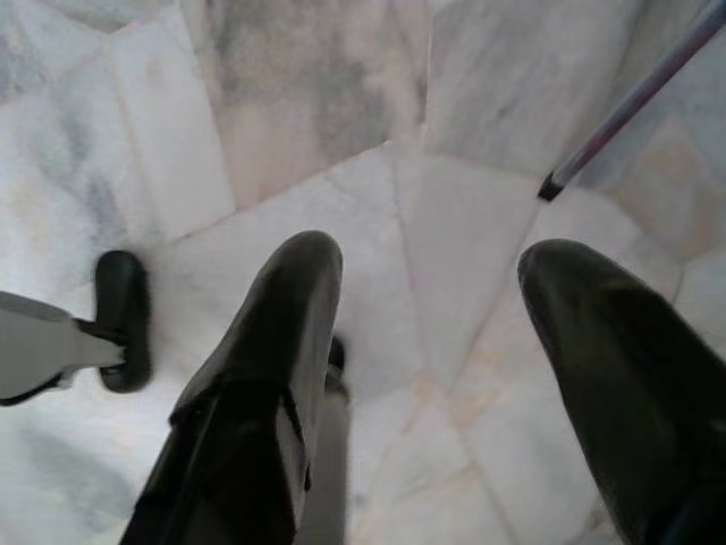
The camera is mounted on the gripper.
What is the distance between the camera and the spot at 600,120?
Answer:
66.6 cm
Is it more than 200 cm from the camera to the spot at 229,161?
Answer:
no
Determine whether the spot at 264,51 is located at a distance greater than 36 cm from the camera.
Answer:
yes
